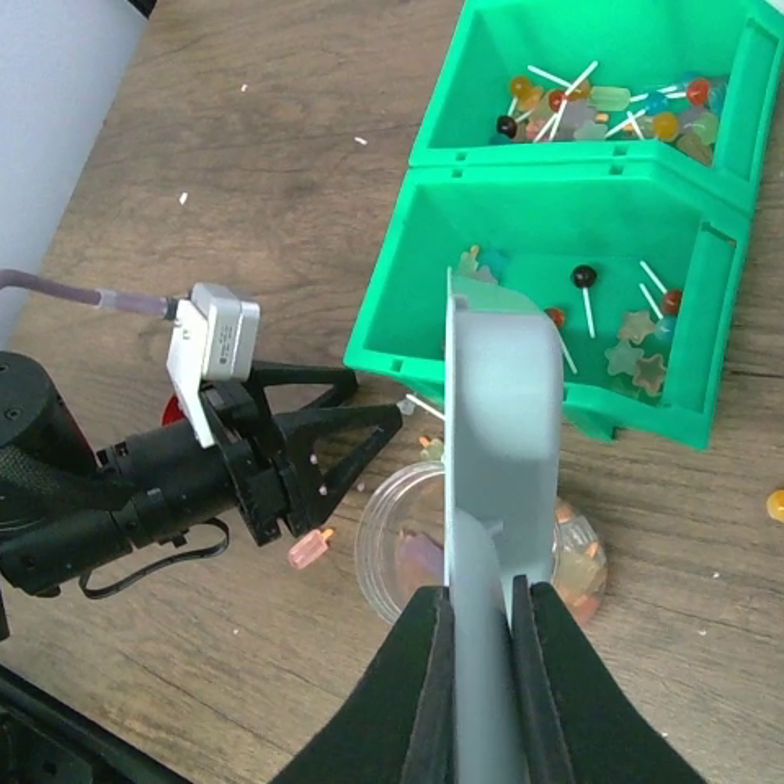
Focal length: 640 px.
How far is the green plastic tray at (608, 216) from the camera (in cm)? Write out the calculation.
Real span ≈ 18.4 cm
Opposite edges: (383, 242), (728, 324)
Apparent span = sqrt((728 - 383)^2 + (324 - 242)^2) = 355 px
Depth = focal length * real span / apparent span = 640 * 18.4 / 355 = 33.2 cm
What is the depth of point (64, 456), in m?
0.271
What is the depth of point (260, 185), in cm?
54.5
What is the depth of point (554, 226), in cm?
36.0
